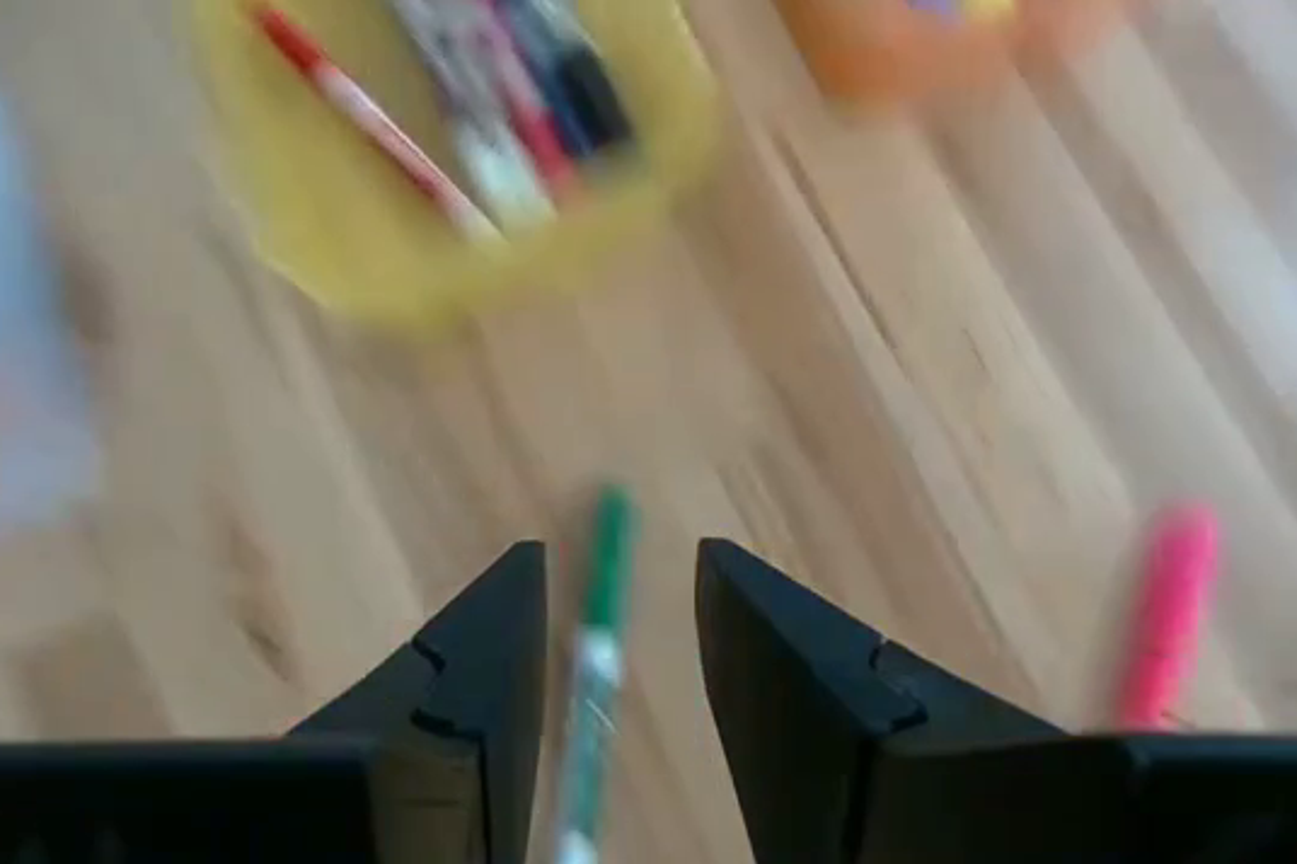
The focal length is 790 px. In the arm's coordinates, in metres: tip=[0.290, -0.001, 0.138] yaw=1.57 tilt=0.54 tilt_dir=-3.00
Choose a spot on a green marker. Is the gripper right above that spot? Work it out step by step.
Green marker: pixel (601, 608)
Spot straight below the gripper: (622, 576)
Gap right in the image ≈ -0.006 m
Gap up in the image ≈ -0.010 m
Image right, in the arm's axes = (cos(yaw), sin(yaw)) = (cos(1.57), sin(1.57)) = (0.001, 1.000)
Image up, in the arm's axes = (-sin(yaw), cos(yaw)) = (-1.000, 0.001)
Move = gap right × image right + gap up × image up = -0.006 × (0.001, 1.000) + (-0.010) × (-1.000, 0.001) = (0.010, -0.006) m
Target = tip + move = (0.290, -0.001) + (0.010, -0.006) = (0.300, -0.007) m
Length of the move = √(0.010² + (-0.006)²) = 0.012 m
Lined up (within 0.02 m)? 0.012 < 0.02, so yes
